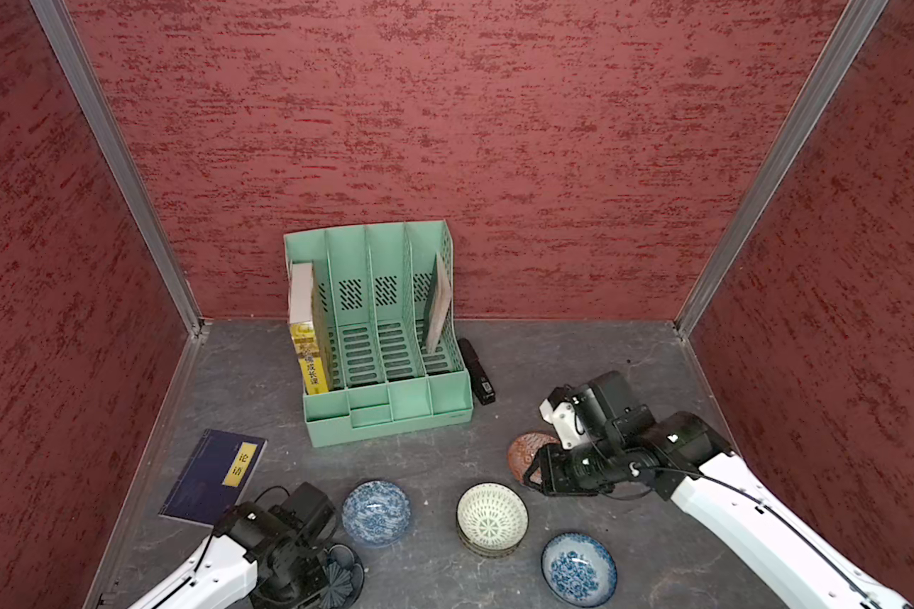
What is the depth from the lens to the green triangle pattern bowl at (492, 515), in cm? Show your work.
True size ≈ 11.4 cm
Edge pixels: (467, 490), (516, 540)
Size in pixels = √((516 − 467)² + (540 − 490)²) = 70 px
Focal length ≈ 510 px
Distance from the camera = focal length × true size / size in pixels = 510 × 11.4 / 70 = 83.1 cm
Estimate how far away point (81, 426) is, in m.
0.859
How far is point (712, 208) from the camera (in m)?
1.034
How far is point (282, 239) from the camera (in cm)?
99.8
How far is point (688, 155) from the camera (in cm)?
94.8
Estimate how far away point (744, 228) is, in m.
1.037
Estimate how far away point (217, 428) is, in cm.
104.1
